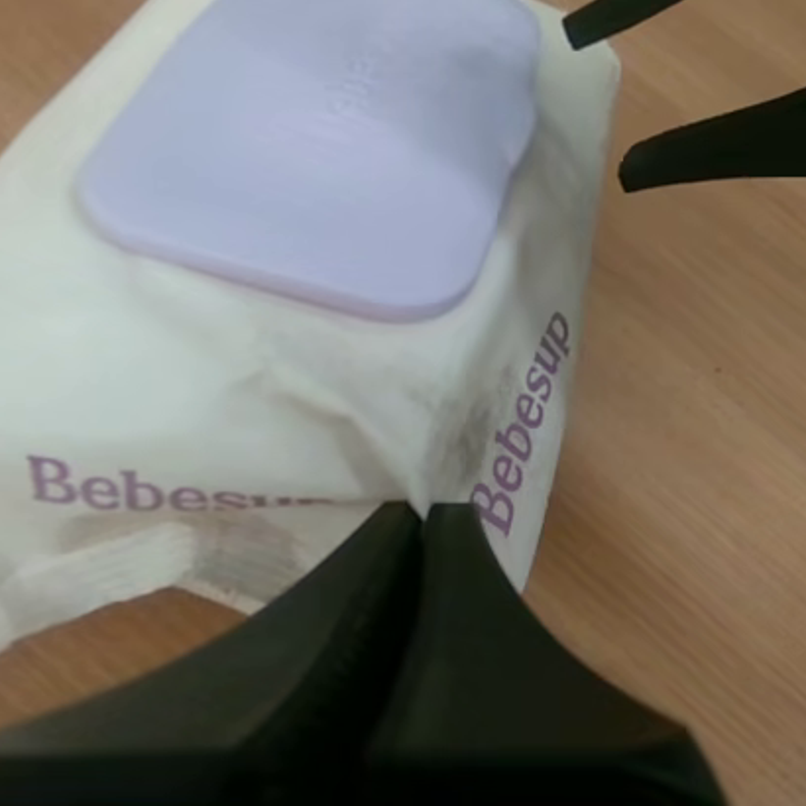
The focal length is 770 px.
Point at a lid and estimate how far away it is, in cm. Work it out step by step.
Location: (317, 124)
Edge pixels: (153, 71), (511, 178)
Size in the image = √((511 − 153)² + (178 − 71)²) = 374 px
True size ≈ 7.3 cm
Distance from the camera = focal length × true size / size in the image = 770 × 7.3 / 374 = 15.0 cm
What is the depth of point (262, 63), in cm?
15.4
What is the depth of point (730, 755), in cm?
18.9
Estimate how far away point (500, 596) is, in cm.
8.8
